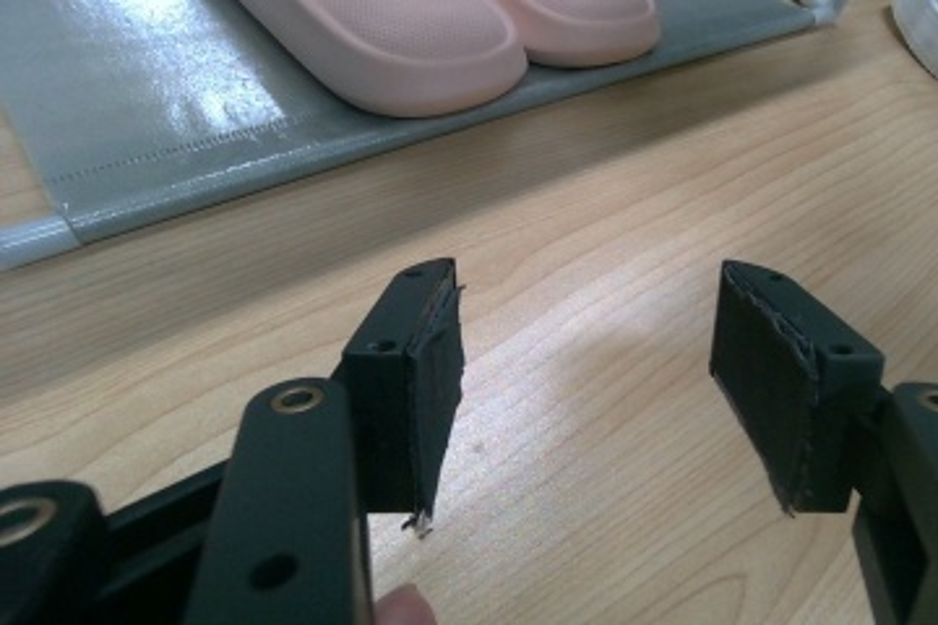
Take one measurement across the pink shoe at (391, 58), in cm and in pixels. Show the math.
Real span: about 9.1 cm
Opposite edges: (298, 58), (525, 58)
Apparent span = 525 - 298 = 227 px
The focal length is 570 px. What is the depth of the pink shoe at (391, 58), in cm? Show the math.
Depth = focal length * real span / apparent span = 570 * 9.1 / 227 = 22.9 cm
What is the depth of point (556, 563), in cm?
15.5
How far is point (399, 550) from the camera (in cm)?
14.9
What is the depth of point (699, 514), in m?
0.173
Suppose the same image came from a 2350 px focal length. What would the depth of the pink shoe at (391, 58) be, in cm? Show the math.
Depth = focal length * real span / apparent span = 2350 * 9.1 / 227 = 94.2 cm
